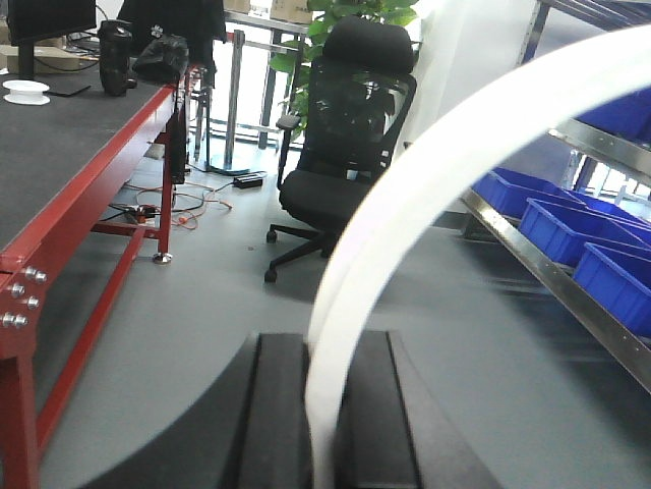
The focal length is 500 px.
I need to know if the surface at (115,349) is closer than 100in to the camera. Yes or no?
Yes
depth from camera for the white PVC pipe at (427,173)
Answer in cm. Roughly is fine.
8cm
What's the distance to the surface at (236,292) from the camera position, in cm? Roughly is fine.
201cm
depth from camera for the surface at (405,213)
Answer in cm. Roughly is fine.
8cm
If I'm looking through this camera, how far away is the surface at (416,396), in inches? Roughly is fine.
3in
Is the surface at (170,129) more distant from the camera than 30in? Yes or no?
Yes
